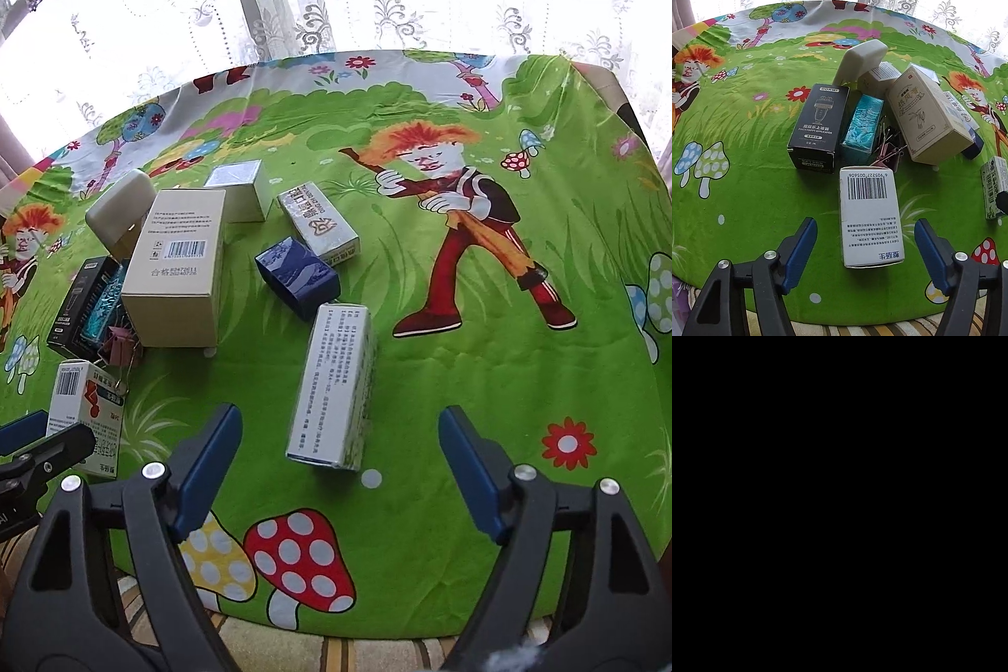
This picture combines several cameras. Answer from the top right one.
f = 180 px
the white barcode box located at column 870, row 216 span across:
1.6 in.
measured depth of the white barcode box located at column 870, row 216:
4.5 in.
